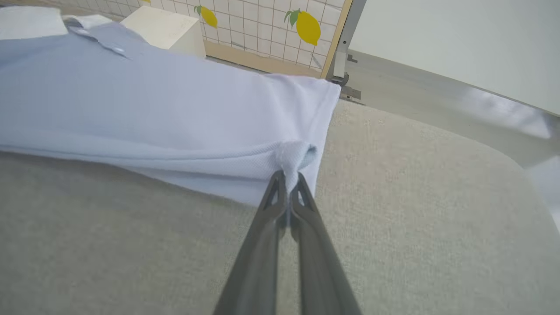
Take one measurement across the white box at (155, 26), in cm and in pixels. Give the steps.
Actual size ≈ 25.4 cm
Endpoints: (124, 19), (202, 39)
Size in pixels = √((202 − 124)² + (39 − 19)²) = 81 px
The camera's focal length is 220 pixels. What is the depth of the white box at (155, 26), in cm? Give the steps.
Depth = focal length × actual size ÷ size in pixels = 220 × 25.4 ÷ 81 = 69.0 cm
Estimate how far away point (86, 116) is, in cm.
20.9
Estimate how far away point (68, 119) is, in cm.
20.4
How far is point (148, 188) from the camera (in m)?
0.186
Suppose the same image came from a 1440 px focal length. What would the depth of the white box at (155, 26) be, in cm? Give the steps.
Depth = focal length × actual size ÷ size in pixels = 1440 × 25.4 ÷ 81 = 451.6 cm
